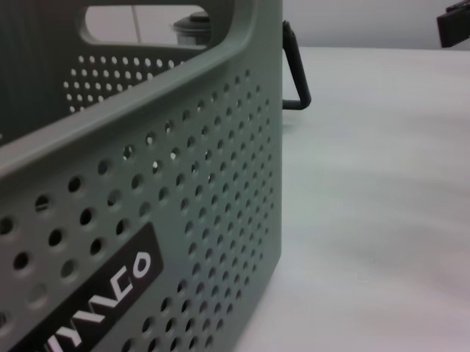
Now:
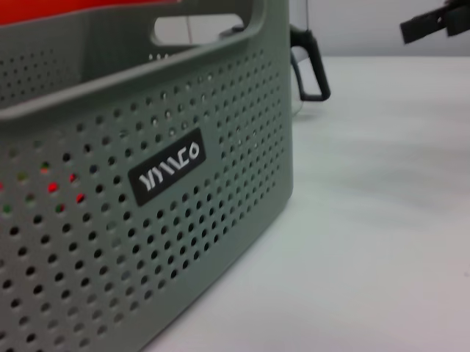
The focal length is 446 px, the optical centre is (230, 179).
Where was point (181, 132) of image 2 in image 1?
[115, 242]
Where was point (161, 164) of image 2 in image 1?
[77, 315]
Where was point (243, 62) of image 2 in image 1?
[221, 94]
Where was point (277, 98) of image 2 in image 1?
[267, 136]
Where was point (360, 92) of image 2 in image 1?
[341, 95]
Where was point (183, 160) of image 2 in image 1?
[122, 288]
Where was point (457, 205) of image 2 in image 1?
out of view
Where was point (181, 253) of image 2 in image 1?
out of view
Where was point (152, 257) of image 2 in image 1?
out of view
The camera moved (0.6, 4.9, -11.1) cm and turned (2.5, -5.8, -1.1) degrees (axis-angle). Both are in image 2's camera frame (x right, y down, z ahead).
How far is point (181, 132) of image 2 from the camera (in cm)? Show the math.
In image 1: (115, 242)
Lens distortion: small
With the camera's turn undone = (115, 242) rotated by (-2.5, 5.8, 1.1) degrees = (160, 259)
Disparity in y = 259 - 132 = 127 px
Pixels from centre = 259 - 179 = 80 px
Depth = (focal length · move down - pixels from centre · move ahead) / disparity = (446 · 4.9 - 80 · (-11.1)) / 127 = (2185.4 - (-888)) / 127 = 3073.4 / 127 = 24.2 cm
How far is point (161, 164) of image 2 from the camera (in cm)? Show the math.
In image 1: (77, 315)
Lens distortion: small
With the camera's turn undone = (77, 315) rotated by (-2.5, 5.8, 1.1) degrees = (121, 330)
Disparity in y = 330 - 164 = 166 px
Pixels from centre = 330 - 179 = 151 px
Depth = (focal length · move down - pixels from centre · move ahead) / disparity = (446 · 4.9 - 151 · (-11.1)) / 166 = (2185.4 - (-1676.1)) / 166 = 3861.5 / 166 = 23.3 cm
